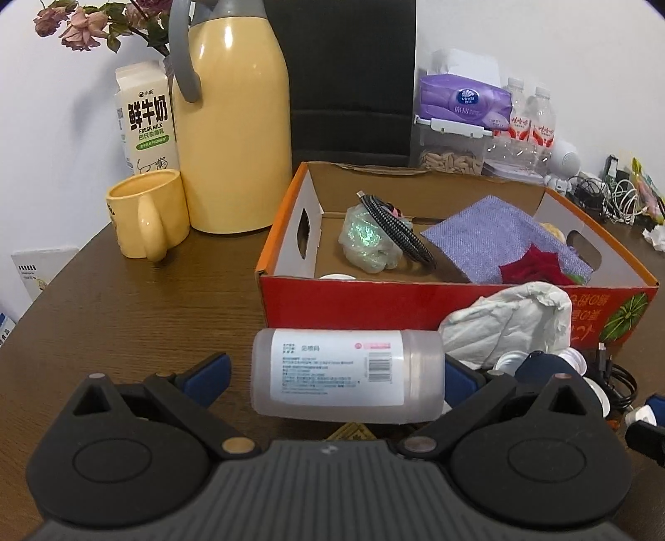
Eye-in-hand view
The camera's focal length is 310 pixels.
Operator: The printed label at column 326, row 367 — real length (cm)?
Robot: 5 cm
